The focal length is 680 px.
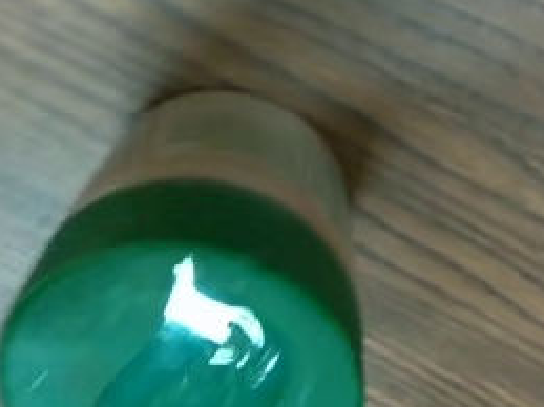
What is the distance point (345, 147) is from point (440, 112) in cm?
2.6

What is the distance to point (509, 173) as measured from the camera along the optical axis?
0.19 meters

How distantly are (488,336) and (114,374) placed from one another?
13.4 cm

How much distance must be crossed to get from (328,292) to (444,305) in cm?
10.1

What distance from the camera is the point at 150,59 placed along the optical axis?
17.6cm

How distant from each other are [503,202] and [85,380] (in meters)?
0.12

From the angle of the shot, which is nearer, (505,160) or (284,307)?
(284,307)

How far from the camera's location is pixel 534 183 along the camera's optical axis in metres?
0.19

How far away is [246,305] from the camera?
0.356 feet

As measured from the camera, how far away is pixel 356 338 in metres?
0.12

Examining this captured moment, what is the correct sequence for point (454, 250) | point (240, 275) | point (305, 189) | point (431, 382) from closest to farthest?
point (240, 275) < point (305, 189) < point (454, 250) < point (431, 382)

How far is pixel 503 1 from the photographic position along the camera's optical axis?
0.17 m

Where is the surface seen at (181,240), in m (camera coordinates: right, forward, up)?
(-0.014, 0.107, -0.006)

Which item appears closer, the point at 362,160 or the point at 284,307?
the point at 284,307

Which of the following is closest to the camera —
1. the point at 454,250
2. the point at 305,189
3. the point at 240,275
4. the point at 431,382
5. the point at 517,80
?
the point at 240,275

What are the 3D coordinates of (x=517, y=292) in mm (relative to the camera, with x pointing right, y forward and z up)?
(72, 202, -26)

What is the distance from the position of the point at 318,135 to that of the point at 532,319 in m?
0.09

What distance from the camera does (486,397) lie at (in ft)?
0.72

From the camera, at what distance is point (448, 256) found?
198 mm

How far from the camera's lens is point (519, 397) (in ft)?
0.72

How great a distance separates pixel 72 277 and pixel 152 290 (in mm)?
13

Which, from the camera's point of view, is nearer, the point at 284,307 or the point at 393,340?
the point at 284,307

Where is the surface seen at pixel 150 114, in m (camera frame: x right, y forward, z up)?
(-0.031, 0.174, 0.023)
